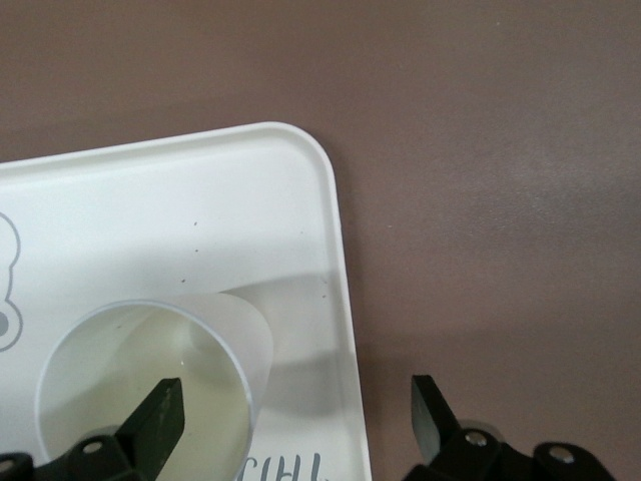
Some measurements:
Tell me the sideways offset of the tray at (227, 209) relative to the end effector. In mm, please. 40 to the left
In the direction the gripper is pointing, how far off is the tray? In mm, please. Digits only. 55
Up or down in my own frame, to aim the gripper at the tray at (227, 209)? up
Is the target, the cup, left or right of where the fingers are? left
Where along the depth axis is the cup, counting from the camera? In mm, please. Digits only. 154
